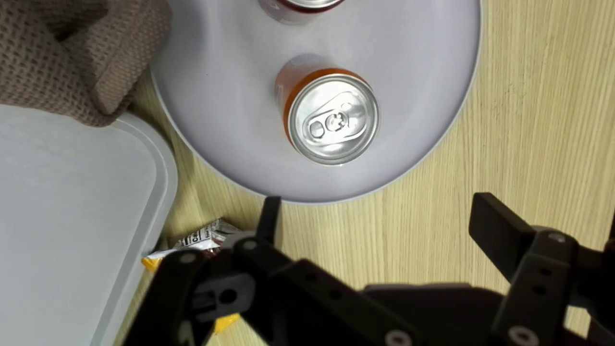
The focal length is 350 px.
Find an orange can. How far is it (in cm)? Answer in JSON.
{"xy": [325, 97], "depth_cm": 19.6}
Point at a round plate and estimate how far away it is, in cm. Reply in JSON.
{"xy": [406, 42], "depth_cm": 29.3}
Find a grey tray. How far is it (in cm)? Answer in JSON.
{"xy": [88, 178], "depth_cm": 29.0}
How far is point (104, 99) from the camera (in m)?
0.226
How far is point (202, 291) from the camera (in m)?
0.100
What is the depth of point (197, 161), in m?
0.304
